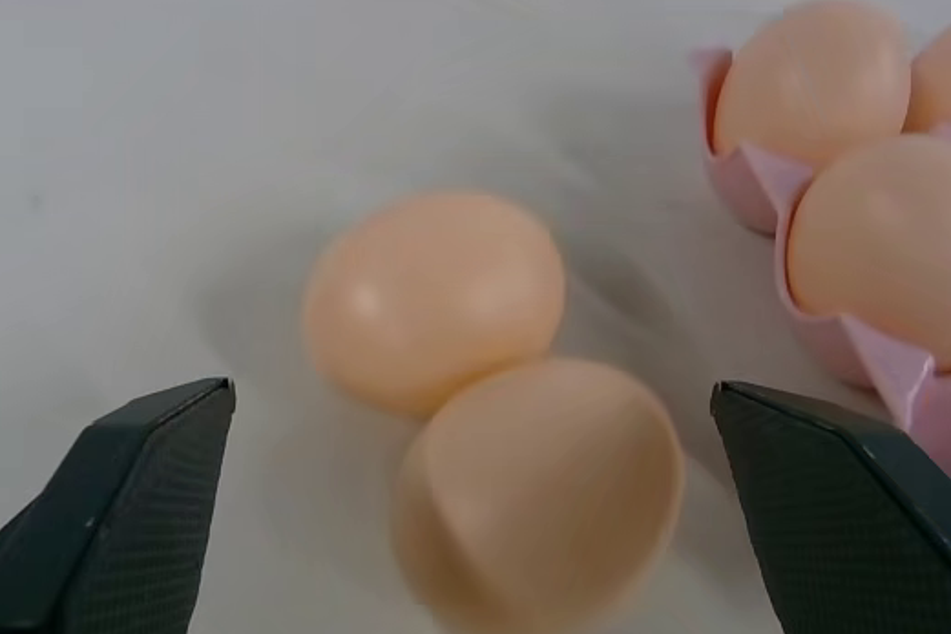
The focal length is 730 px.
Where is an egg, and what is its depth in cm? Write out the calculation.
Location: (820, 84)
Opposite edges: (730, 69), (907, 93)
Size in the image = sqrt((907 - 730)^2 + (93 - 69)^2) = 179 px
Real size ≈ 4.0 cm
Depth = focal length * real size / size in the image = 730 * 4.0 / 179 = 16.3 cm
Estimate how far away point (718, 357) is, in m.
0.14
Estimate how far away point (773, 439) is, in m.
0.09
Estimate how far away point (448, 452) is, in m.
0.10
